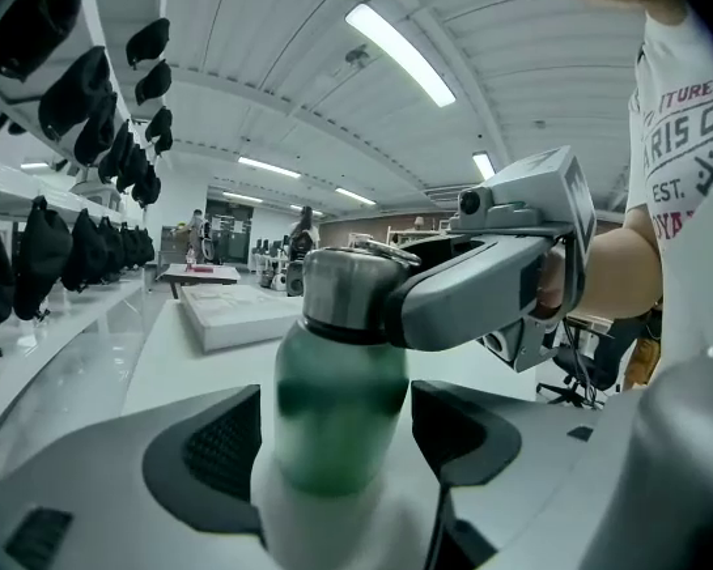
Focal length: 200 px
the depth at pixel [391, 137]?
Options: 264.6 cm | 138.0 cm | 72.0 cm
264.6 cm
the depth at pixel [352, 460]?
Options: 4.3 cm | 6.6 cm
6.6 cm
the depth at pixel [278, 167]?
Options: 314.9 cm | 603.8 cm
314.9 cm
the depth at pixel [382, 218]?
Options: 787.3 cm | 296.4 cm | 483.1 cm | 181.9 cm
483.1 cm
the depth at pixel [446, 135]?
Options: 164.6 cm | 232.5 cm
232.5 cm
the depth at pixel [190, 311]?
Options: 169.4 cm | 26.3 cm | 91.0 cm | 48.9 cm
26.3 cm
